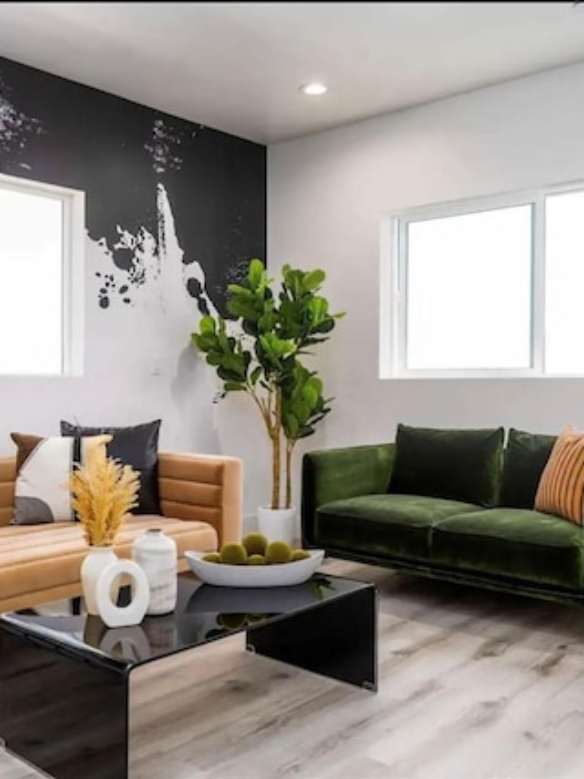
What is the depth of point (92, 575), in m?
2.064
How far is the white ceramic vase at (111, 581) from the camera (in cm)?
199.3
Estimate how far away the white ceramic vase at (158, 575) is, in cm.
209.0
